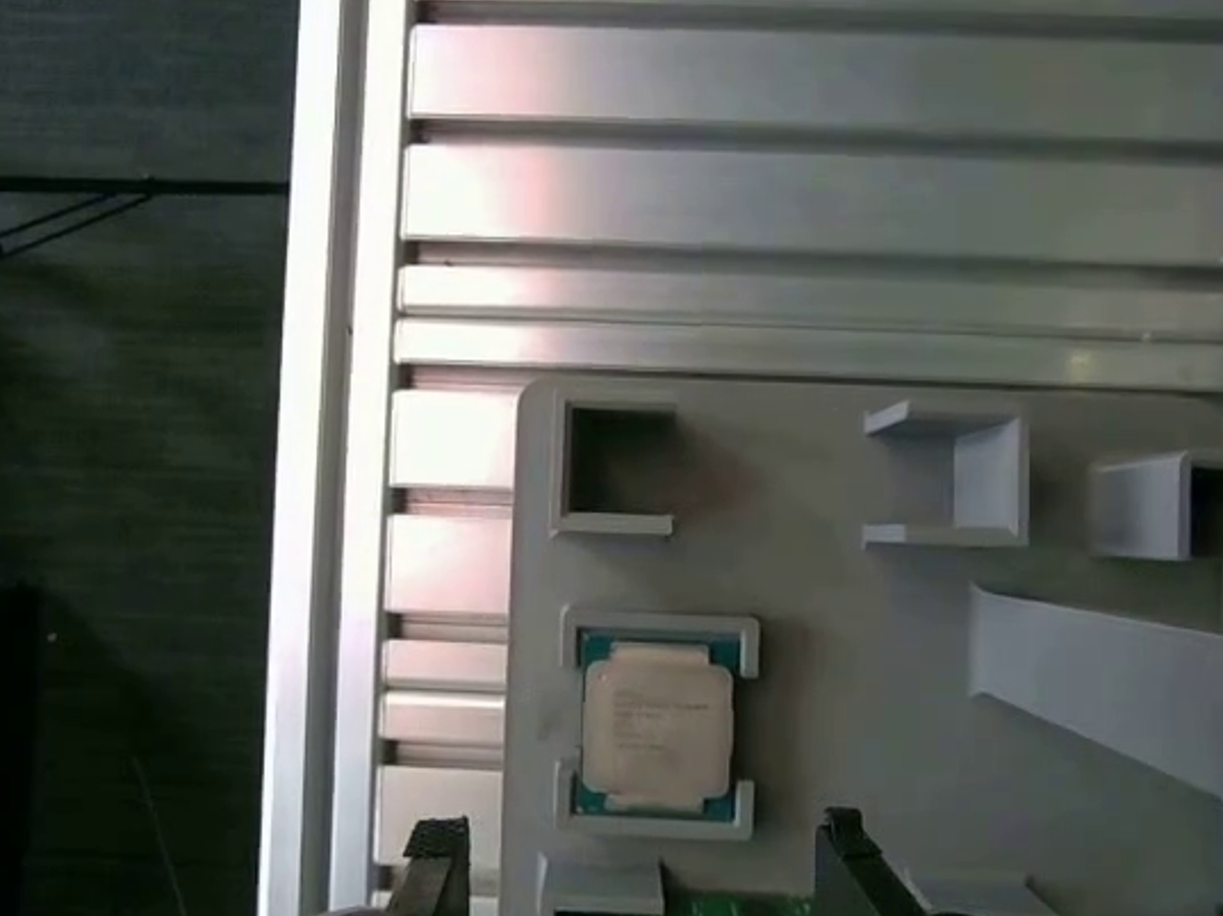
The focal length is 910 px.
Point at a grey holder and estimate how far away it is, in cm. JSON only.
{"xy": [959, 459], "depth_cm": 26.6}
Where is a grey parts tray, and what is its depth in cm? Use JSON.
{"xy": [857, 716], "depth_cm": 26.9}
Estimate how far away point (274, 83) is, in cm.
115.4
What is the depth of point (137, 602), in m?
1.13
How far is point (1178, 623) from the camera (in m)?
0.27
